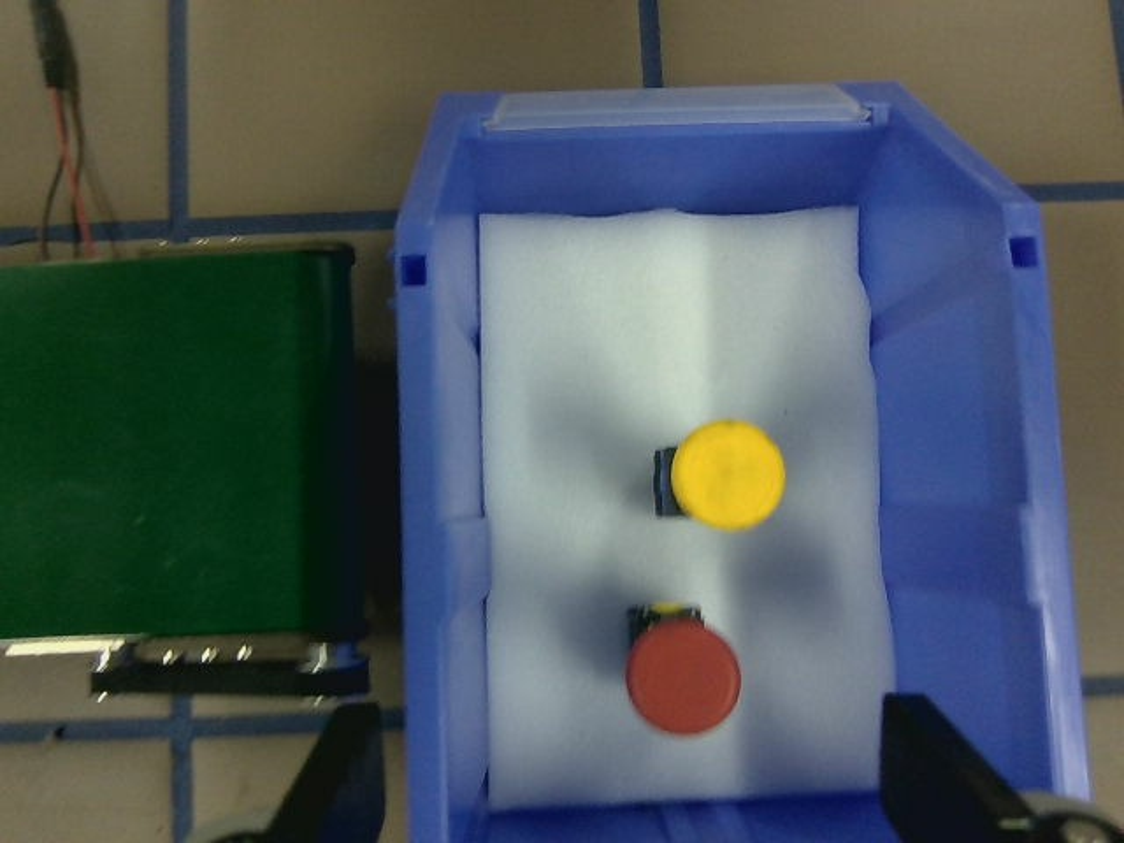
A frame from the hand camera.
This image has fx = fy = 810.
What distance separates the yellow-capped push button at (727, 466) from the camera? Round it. I'd estimate 27 centimetres.
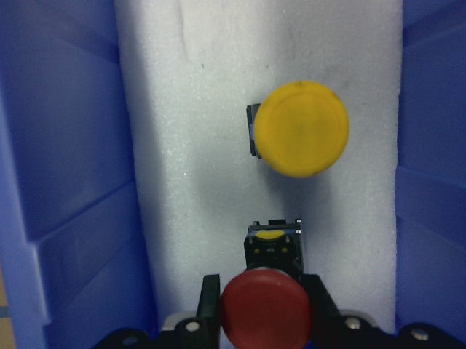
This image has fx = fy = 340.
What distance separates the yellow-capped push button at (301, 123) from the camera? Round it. I'd estimate 14 centimetres.
